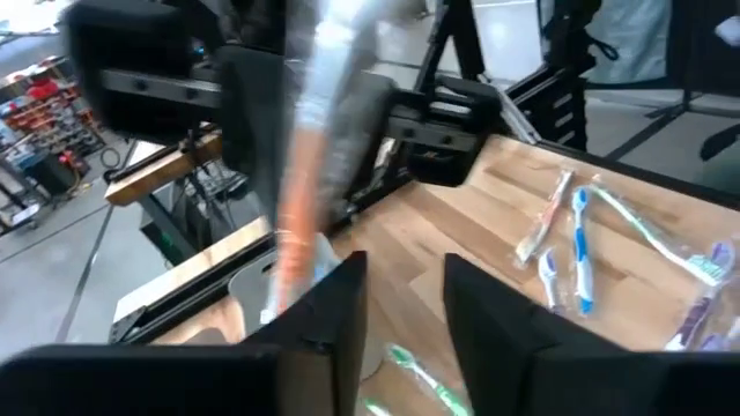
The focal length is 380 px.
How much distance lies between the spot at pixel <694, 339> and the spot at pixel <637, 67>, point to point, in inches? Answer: Roughly 89.7 in in a straight line.
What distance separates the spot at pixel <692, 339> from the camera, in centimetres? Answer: The camera is 32.0 cm from the spot at pixel <692, 339>.
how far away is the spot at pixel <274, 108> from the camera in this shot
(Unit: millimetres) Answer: I'd say 151 mm.
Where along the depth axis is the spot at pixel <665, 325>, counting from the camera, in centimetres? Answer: I'd say 33.8 cm.
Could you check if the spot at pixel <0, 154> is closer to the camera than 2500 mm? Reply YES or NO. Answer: NO
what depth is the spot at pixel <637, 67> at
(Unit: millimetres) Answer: About 2043 mm from the camera.
